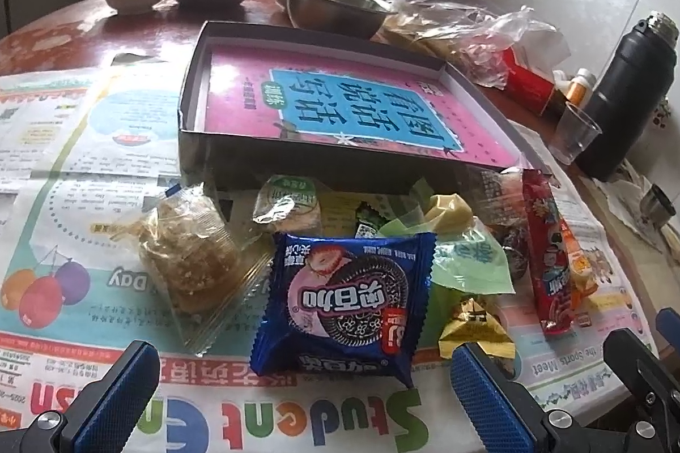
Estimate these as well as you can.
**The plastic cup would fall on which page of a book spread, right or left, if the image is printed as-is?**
right

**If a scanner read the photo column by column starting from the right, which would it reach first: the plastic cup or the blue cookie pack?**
the plastic cup

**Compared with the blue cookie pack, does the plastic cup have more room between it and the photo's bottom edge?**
yes

